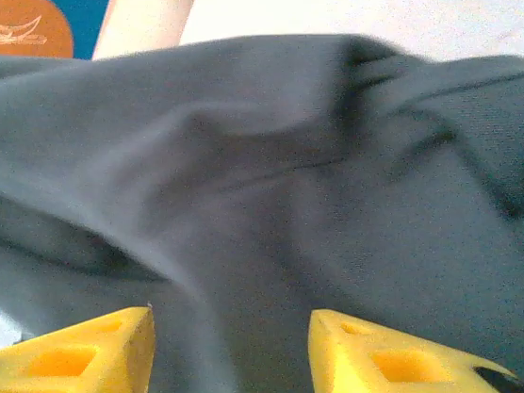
The distance from the fingertips to the grey cloth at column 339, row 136 is 0.14 m.
